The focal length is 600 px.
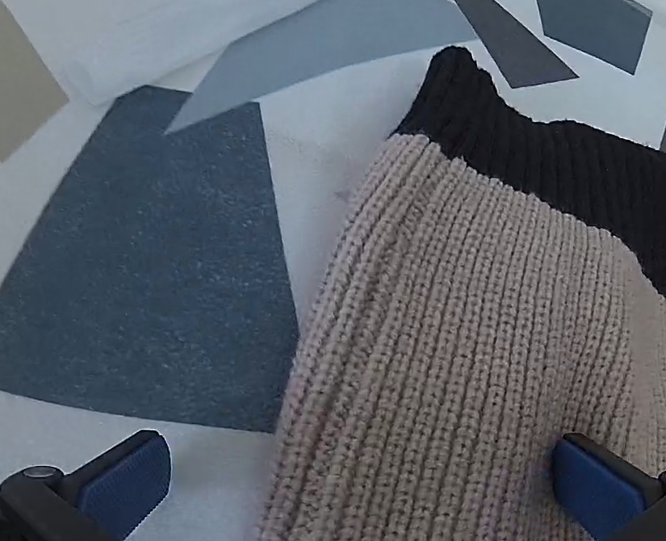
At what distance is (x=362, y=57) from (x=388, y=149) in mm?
104

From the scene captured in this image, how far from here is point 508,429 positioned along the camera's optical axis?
0.135 metres

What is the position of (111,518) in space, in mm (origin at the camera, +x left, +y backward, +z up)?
(45, -107, -49)

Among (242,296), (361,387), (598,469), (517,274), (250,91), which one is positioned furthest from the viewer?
(250,91)

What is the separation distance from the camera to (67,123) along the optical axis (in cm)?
21.3

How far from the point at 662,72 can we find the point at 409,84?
20.0 centimetres

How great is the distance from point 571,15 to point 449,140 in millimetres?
219

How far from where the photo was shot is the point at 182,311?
0.185m

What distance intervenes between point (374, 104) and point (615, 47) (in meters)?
0.194

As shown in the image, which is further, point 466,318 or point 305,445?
point 466,318

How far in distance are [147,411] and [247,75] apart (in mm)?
145

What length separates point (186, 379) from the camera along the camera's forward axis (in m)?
0.173

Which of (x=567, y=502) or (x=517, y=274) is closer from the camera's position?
(x=567, y=502)

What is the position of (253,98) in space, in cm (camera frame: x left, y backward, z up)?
(3.3, -23.6, 7.0)

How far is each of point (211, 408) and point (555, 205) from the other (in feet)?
0.409

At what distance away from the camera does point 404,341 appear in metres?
0.142

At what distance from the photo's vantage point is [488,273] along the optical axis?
0.515 ft

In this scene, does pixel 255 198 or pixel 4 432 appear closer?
pixel 4 432

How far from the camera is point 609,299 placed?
0.161 metres

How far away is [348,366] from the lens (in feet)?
0.449

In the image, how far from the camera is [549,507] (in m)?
0.130

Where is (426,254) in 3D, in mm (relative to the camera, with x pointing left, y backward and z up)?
(-24, -156, 4)

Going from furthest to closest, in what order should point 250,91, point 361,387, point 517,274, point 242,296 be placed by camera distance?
point 250,91, point 242,296, point 517,274, point 361,387
